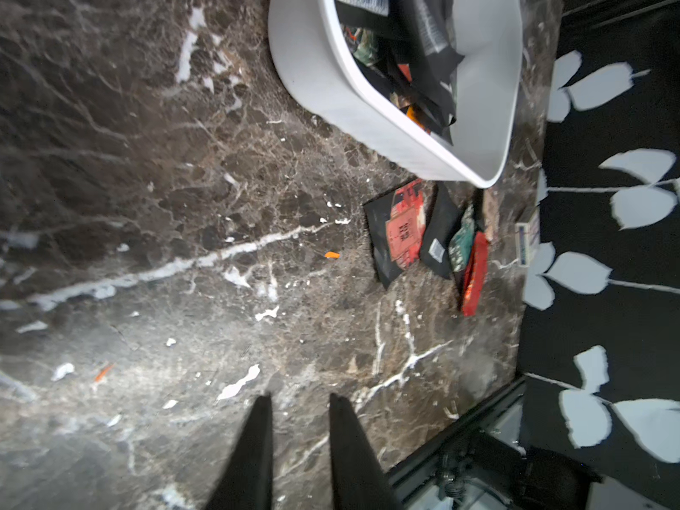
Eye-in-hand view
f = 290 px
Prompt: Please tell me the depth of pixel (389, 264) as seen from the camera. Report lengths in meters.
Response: 0.278 meters

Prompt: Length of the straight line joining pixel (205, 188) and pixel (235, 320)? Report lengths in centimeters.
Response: 7.7 centimeters

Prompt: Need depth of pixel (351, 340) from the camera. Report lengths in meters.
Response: 0.257 meters

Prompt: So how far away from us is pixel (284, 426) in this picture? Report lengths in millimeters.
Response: 213 millimeters

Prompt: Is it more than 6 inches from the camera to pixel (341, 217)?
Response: yes

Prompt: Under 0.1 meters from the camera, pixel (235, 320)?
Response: no

